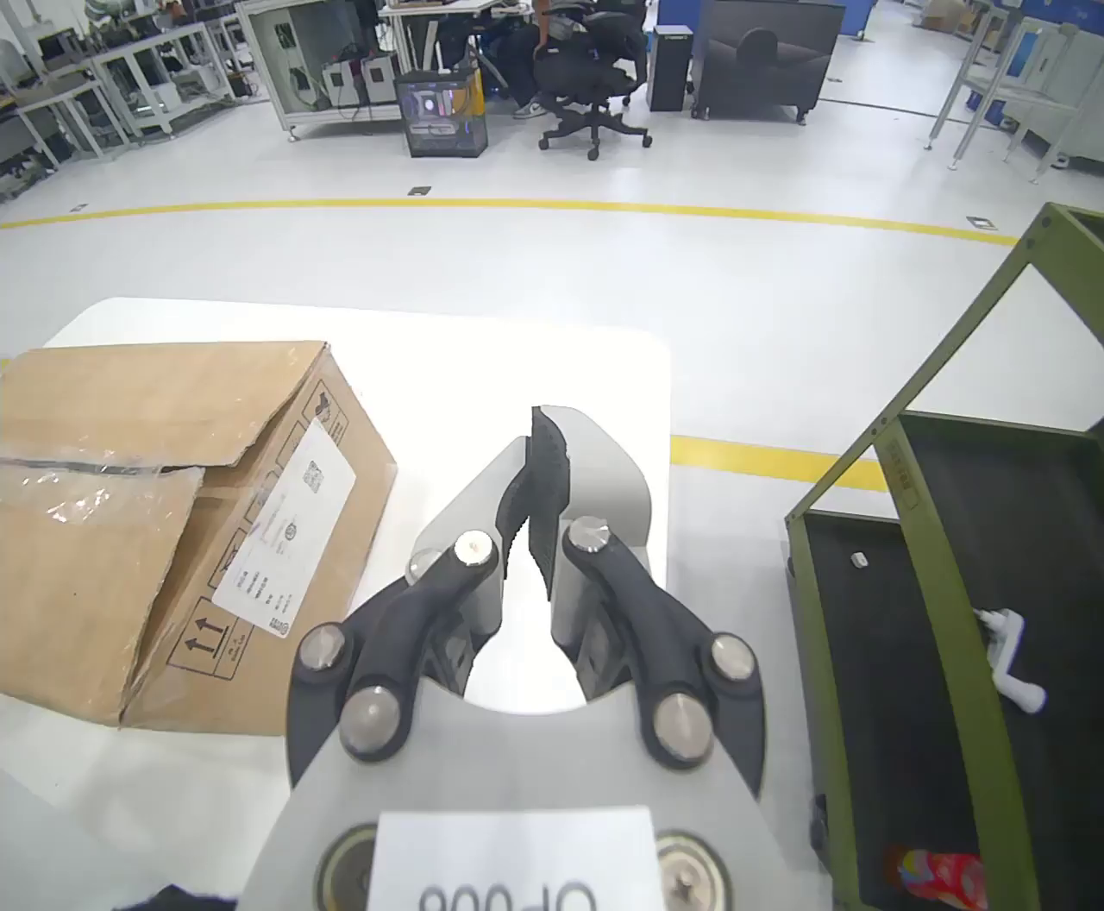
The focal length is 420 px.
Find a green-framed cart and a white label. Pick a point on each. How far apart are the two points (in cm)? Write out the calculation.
Green-framed cart: pixel (921, 757), depth ~ 58.1 cm
White label: pixel (266, 580), depth ~ 25.1 cm
Difference in the image plane ~ 88.1 cm
Depth difference = 58.1 - 25.1 = 33.0 cm
Total distance = sqrt(difference in the image plane**2 + depth difference**2) = sqrt(88.1**2 + 33.0**2) = 94.1 cm
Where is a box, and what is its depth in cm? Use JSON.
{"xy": [155, 473], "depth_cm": 22.9}
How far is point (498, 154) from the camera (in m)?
2.559
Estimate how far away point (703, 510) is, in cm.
103.1
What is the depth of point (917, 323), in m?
1.450
